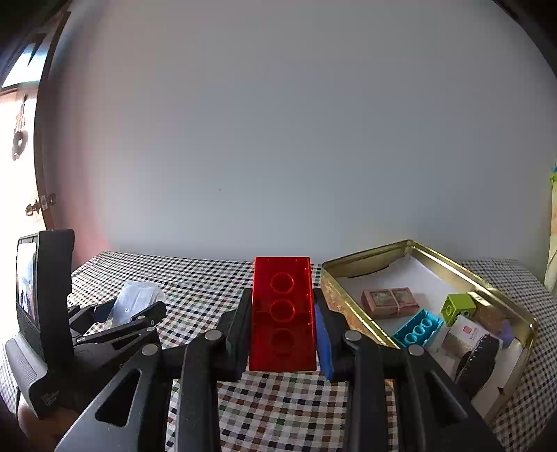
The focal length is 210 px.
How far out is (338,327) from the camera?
0.084m

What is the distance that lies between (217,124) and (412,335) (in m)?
0.395

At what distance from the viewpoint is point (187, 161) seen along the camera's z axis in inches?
13.60

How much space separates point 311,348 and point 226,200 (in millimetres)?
312

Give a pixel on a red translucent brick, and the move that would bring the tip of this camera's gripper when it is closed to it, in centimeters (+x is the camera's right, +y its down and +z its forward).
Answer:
[282, 313], offset (0.0, 0.3, -1.8)

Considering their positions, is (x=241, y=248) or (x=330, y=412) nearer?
(x=330, y=412)

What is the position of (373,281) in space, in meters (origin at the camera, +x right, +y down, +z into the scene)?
(0.140, 0.063, 0.296)

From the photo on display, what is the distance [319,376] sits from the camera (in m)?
0.173

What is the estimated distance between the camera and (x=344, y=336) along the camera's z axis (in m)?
0.075

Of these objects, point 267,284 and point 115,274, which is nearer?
point 267,284

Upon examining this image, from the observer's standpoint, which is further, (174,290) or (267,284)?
(174,290)

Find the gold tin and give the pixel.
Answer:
(470, 278)

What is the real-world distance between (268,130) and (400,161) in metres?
0.212

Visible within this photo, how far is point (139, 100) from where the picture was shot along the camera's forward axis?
304 mm

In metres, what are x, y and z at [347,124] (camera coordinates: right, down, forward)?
(0.101, -0.173, 0.278)

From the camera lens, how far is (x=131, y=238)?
448 millimetres

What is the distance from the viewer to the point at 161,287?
0.324 meters

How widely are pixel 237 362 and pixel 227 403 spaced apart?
0.436ft

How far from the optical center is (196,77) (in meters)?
0.281
